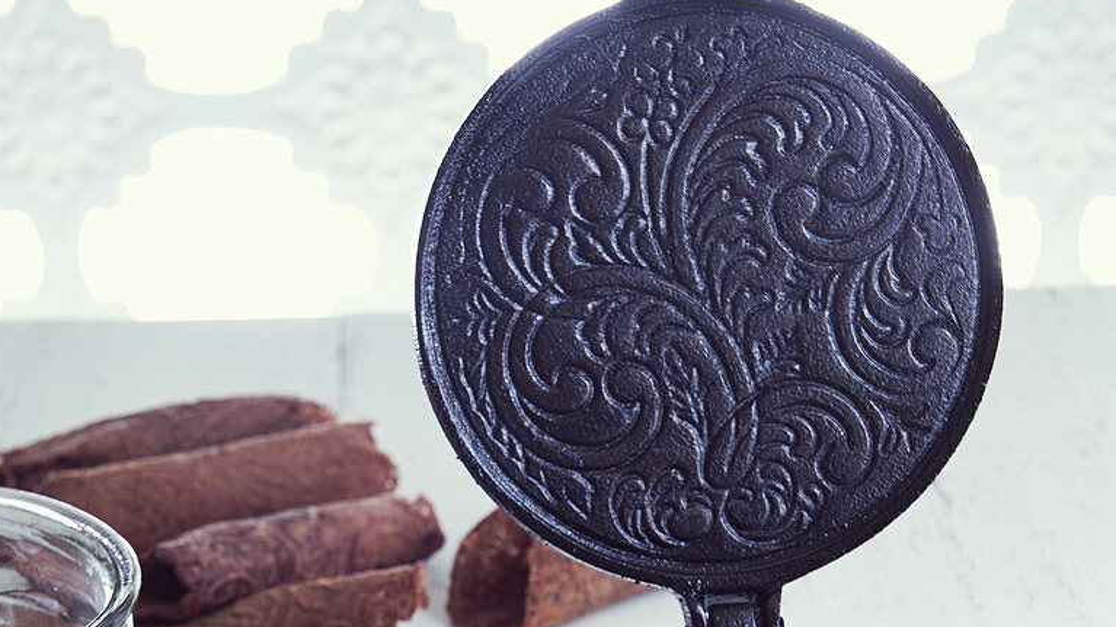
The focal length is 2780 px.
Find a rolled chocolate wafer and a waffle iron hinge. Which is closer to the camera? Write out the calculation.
Rolled chocolate wafer: pixel (143, 435), depth ≈ 100.9 cm
Waffle iron hinge: pixel (731, 621), depth ≈ 73.8 cm
Comparison: 73.8 < 100.9
Closer to the camera: waffle iron hinge
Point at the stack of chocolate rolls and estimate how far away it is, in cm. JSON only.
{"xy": [240, 562], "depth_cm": 90.9}
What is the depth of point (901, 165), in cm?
73.0
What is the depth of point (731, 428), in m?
0.738
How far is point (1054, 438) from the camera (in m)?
1.047
